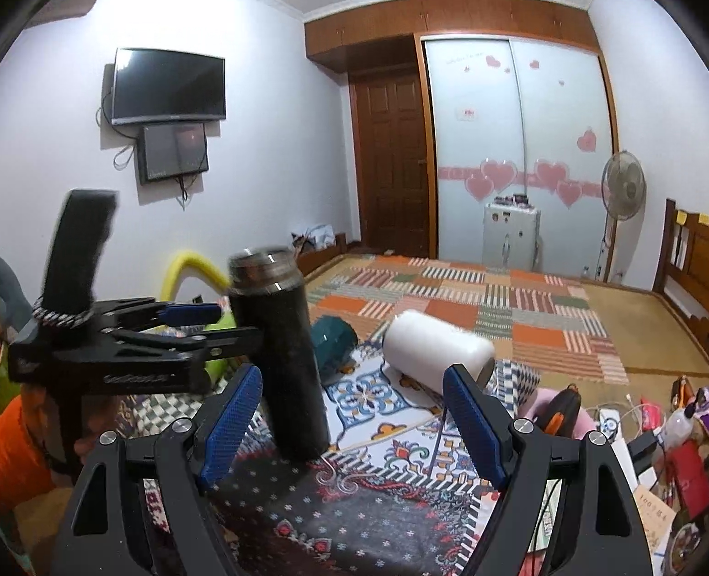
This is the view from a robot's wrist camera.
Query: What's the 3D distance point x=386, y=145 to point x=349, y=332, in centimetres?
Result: 273.1 centimetres
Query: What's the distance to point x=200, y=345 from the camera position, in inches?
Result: 5.4 inches
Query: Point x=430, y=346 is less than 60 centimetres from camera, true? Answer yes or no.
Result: yes
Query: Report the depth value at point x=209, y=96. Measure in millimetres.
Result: 1158 millimetres
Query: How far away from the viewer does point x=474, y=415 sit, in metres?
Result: 0.083 metres
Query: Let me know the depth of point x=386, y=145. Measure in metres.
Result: 2.631 metres
